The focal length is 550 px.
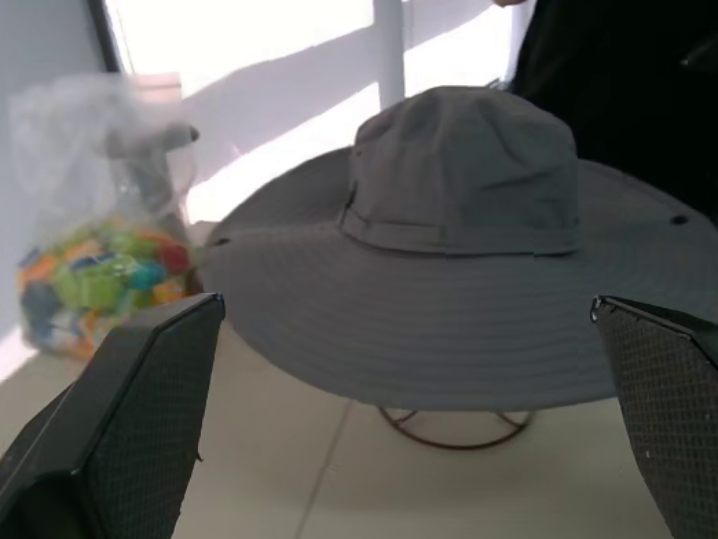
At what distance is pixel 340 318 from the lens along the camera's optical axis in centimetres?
24.0

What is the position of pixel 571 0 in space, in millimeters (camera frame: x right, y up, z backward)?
(354, 449, -897)

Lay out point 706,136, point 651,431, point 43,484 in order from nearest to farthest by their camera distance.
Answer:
1. point 43,484
2. point 651,431
3. point 706,136

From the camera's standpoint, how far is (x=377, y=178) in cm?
29.8

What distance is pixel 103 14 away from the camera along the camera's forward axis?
2.741 feet

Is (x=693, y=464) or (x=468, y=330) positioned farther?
(x=468, y=330)

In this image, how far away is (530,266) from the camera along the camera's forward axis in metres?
0.263

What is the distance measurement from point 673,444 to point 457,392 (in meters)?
0.123

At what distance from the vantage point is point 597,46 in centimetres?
89.3

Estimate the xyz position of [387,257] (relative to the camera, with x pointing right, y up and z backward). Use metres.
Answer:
(0.014, 0.006, -0.276)

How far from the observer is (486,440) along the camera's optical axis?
413 mm

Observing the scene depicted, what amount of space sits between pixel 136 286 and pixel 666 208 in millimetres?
485

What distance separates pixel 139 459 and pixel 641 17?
1.038m

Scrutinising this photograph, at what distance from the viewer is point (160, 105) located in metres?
0.609

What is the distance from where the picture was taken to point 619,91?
0.894 m

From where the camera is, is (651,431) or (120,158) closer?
(651,431)

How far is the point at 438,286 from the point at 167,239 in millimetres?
441

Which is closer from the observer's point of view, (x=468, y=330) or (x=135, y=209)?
(x=468, y=330)

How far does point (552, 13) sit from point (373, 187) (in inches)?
31.15

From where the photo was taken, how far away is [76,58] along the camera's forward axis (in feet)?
2.610

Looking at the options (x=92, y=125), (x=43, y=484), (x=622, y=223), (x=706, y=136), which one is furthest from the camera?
(x=706, y=136)

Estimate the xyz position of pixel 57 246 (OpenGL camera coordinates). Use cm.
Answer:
(-34.6, 2.6, -61.6)

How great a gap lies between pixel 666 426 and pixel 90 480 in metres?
0.078
